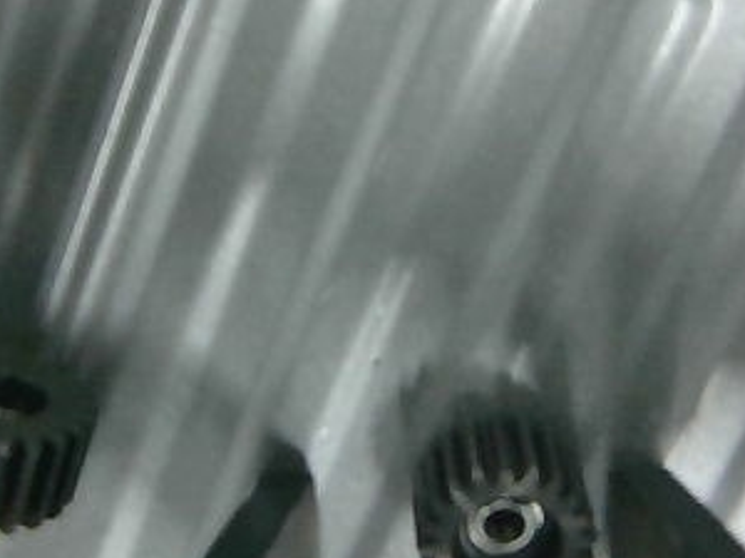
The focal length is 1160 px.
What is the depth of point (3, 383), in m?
0.133
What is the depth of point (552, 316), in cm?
14.1
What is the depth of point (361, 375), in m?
0.143
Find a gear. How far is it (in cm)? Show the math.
Location: (505, 529)
Edge pixels: (415, 527), (583, 482)
Apparent span = sqrt((583 - 415)^2 + (527 - 482)^2) = 174 px
True span: about 2.2 cm
Depth = focal length * true span / apparent span = 1160 * 2.2 / 174 = 14.7 cm
